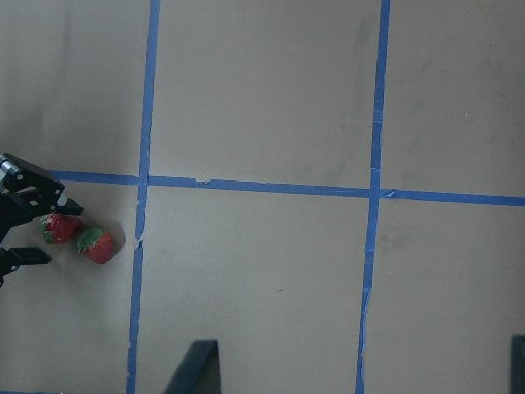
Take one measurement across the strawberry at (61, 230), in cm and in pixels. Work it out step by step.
Actual size ≈ 2.8 cm
Opposite edges: (61, 215), (61, 242)
Size in pixels = 242 - 215 = 27 px
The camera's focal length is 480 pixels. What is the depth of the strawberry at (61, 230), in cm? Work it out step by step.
Depth = focal length × actual size / size in pixels = 480 × 2.8 / 27 = 49.8 cm
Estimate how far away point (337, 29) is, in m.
0.507
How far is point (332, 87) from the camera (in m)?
0.507
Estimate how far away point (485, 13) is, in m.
0.511
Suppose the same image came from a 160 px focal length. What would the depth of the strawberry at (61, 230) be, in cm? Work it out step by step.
Depth = focal length × actual size / size in pixels = 160 × 2.8 / 27 = 16.6 cm
